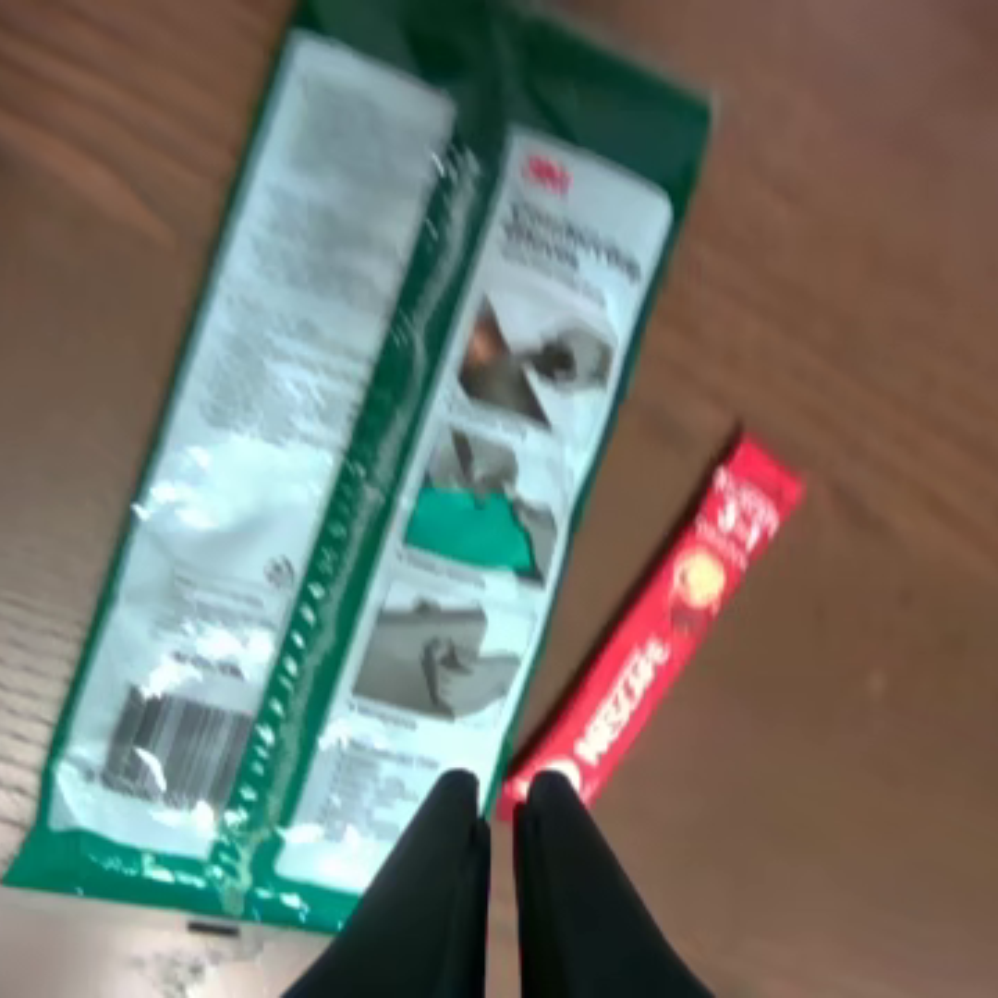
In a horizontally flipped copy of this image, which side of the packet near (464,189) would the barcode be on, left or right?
right

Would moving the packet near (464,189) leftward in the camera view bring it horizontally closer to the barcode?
yes

